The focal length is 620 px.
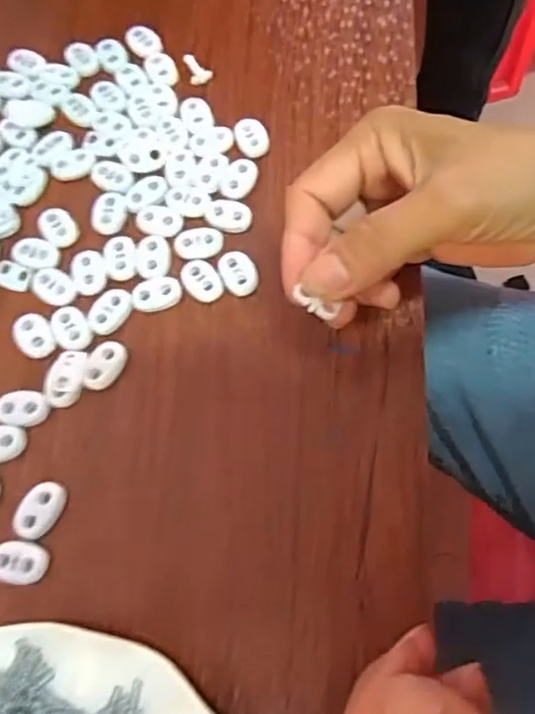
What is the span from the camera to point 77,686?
0.241 m

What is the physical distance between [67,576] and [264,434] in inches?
3.77

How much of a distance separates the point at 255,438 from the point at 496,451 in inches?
7.24

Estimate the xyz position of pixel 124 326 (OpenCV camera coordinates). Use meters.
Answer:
(-0.064, -0.016, 0.299)

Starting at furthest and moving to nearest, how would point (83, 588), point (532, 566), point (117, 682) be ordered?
point (532, 566)
point (83, 588)
point (117, 682)

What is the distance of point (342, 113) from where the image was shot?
0.321 meters

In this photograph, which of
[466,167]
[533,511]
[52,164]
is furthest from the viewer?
[533,511]

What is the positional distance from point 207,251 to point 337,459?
0.381ft

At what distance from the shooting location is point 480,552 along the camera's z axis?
46.3 centimetres

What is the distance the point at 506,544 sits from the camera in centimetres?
45.3

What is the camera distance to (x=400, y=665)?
18.3 cm

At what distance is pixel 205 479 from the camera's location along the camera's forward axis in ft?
0.916

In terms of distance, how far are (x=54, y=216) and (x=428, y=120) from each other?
19.1cm

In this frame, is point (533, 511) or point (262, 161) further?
point (533, 511)

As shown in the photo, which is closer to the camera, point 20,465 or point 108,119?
point 20,465

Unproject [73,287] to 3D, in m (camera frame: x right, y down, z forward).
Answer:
(-0.090, -0.035, 0.308)

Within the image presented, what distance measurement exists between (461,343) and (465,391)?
0.030 metres

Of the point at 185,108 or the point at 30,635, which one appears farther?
the point at 185,108

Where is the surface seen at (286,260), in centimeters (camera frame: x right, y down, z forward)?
(0.8, -3.8, 23.7)

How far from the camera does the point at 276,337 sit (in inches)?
11.25

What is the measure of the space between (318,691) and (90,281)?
20.2cm

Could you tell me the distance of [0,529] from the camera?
0.918 feet

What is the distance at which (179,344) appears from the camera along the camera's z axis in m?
0.294
